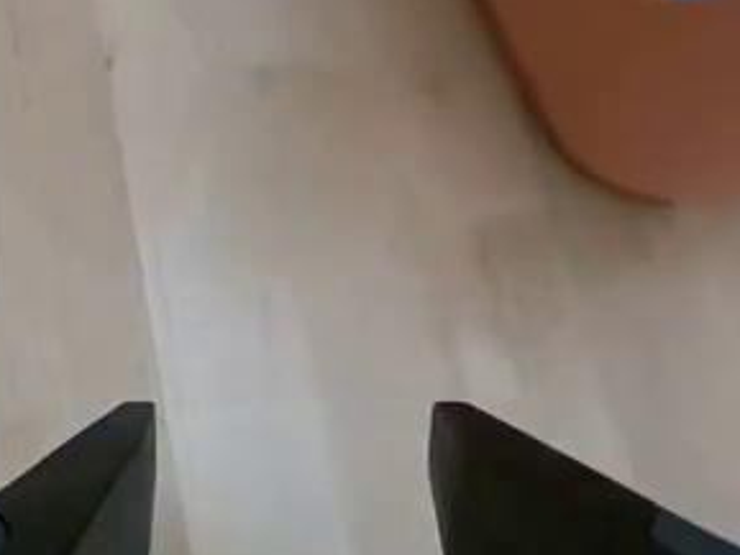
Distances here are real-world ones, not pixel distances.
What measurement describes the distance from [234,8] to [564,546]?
0.243m

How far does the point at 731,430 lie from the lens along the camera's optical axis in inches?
11.48

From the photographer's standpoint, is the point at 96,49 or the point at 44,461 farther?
the point at 96,49

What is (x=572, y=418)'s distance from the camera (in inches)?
10.81

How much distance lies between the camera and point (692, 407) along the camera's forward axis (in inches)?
11.40

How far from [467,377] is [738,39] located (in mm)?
116

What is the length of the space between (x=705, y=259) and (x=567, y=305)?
57mm

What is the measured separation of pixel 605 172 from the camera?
29.1 centimetres

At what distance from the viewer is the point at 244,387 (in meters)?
0.242

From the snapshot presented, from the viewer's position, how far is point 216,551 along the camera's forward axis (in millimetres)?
225

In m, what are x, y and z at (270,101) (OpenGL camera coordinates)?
(-0.034, 0.058, -0.274)

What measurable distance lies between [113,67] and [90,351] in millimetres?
94

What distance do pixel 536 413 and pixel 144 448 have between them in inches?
7.78

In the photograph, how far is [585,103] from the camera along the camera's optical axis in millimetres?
273

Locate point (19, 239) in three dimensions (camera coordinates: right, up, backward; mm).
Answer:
(-104, 11, -232)

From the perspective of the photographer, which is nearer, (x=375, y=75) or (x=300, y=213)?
(x=300, y=213)

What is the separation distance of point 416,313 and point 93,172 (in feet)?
0.360

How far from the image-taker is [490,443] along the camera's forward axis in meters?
0.094

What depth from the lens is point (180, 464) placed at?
229 millimetres

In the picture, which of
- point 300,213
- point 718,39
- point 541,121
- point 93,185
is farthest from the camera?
point 541,121

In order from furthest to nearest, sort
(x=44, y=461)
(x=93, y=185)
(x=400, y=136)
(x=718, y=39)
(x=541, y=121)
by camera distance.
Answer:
(x=541, y=121), (x=400, y=136), (x=93, y=185), (x=718, y=39), (x=44, y=461)

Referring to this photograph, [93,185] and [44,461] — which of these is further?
[93,185]

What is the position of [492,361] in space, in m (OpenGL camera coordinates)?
(0.037, -0.027, -0.271)
